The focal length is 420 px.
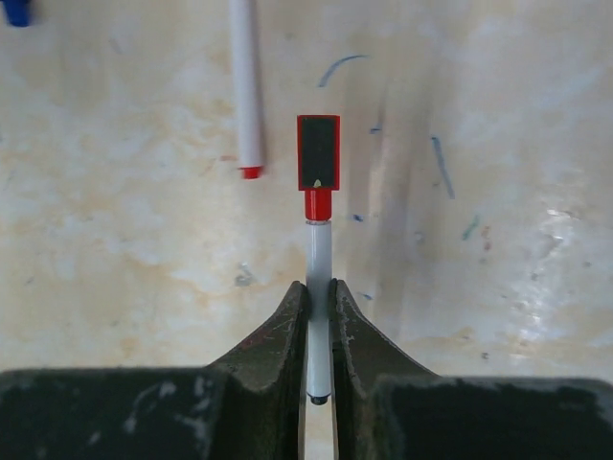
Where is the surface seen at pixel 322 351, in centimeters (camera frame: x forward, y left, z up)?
(13.1, -0.5, -3.8)

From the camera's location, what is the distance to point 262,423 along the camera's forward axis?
4.7cm

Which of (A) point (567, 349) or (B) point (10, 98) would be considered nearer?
(A) point (567, 349)

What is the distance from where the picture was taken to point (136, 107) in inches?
7.62

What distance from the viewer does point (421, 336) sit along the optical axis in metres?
0.171

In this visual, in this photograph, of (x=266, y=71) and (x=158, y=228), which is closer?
(x=266, y=71)

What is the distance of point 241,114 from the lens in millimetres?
175

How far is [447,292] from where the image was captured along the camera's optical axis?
16.3cm

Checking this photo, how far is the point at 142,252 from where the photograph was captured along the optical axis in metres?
0.212

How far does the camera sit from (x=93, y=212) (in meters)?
0.217

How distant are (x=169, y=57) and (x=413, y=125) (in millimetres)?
109

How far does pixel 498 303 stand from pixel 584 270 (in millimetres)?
33

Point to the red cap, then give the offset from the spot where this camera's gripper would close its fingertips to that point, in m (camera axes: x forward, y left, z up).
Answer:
[319, 158], offset (-0.021, 0.001, 0.043)

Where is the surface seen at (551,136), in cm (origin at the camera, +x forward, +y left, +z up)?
(13.8, -8.5, 3.2)

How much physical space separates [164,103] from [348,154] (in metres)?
0.087

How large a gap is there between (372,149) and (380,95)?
20mm

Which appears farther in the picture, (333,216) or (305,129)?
(333,216)

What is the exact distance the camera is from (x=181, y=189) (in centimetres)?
19.5
